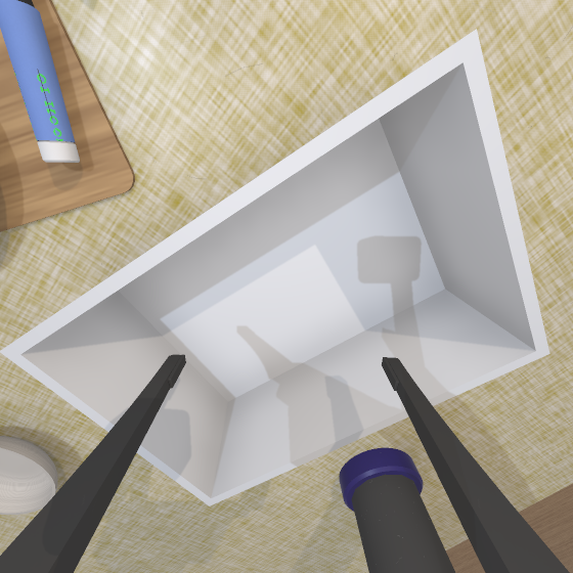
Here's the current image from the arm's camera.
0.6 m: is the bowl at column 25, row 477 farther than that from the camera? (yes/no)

no

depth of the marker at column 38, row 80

0.136 m

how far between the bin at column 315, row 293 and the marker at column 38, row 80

0.201 m

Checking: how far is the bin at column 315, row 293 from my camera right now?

0.212 m

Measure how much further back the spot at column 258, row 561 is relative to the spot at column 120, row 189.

0.209 m

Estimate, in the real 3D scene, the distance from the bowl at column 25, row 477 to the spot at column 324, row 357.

0.336 m

